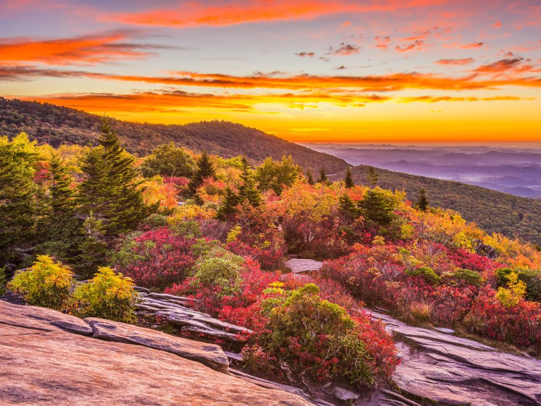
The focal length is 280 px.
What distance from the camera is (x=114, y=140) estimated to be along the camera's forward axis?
63.3 ft

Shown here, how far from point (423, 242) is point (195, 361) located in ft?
67.2

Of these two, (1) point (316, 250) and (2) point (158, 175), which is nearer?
(1) point (316, 250)

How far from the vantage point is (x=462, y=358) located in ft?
30.4

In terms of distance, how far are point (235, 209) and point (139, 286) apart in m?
10.7

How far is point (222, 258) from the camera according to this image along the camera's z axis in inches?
509

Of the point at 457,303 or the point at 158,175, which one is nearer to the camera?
the point at 457,303

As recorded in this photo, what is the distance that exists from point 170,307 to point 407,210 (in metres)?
27.4

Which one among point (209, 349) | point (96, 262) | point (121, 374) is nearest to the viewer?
point (121, 374)

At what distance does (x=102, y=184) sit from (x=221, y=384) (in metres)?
16.3

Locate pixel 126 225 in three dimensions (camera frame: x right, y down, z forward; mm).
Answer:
(-9666, 1537, 18750)

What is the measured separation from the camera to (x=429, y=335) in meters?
10.7

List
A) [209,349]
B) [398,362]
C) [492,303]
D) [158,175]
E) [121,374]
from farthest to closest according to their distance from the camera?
[158,175]
[492,303]
[398,362]
[209,349]
[121,374]

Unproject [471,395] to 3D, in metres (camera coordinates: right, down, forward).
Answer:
(5.57, 5.32, 7.77)

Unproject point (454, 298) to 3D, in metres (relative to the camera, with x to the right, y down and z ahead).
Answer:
(8.90, 4.64, 13.55)

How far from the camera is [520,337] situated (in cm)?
1102

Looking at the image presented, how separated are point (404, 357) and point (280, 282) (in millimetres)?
5501

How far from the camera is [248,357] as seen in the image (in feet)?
24.2

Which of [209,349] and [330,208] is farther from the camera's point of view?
[330,208]

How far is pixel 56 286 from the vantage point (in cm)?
810

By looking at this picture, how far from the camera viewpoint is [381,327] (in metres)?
9.95

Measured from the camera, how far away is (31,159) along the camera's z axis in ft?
63.4

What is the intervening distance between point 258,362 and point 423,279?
37.3ft
